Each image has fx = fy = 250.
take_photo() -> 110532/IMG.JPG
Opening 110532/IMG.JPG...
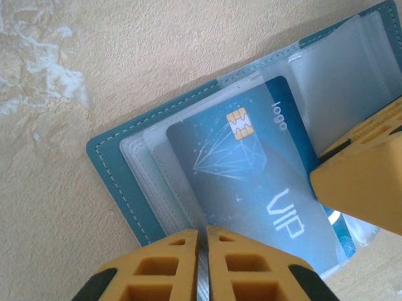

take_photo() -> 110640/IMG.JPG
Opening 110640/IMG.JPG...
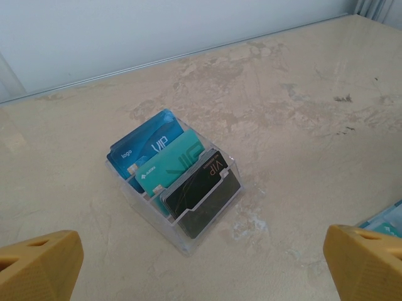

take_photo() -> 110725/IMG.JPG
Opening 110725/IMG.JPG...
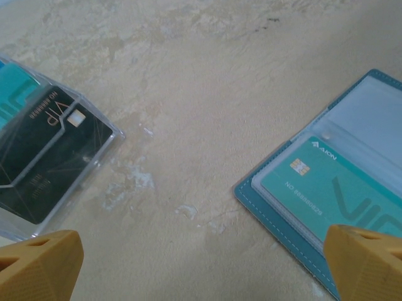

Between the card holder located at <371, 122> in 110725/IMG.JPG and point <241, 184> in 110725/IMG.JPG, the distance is 10.5 centimeters.
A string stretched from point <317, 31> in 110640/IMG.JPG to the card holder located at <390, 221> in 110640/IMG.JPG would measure 50.9 centimeters.
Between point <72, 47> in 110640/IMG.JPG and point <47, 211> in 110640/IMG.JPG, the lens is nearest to point <47, 211> in 110640/IMG.JPG.
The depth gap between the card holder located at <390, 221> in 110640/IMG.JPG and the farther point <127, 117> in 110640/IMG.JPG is 15.5 centimeters.
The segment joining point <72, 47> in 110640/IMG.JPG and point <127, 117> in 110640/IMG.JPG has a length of 26.0 centimeters.
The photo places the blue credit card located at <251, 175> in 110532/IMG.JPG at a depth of 9.7 centimeters.
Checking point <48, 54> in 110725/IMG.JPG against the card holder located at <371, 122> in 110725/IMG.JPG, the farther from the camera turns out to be point <48, 54> in 110725/IMG.JPG.
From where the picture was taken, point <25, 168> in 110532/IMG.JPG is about 8.8 centimeters away.
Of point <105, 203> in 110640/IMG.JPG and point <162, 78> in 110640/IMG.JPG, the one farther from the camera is point <162, 78> in 110640/IMG.JPG.
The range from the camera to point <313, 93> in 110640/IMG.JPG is 42.7 centimeters.
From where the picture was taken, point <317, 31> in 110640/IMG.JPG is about 59.9 centimeters away.
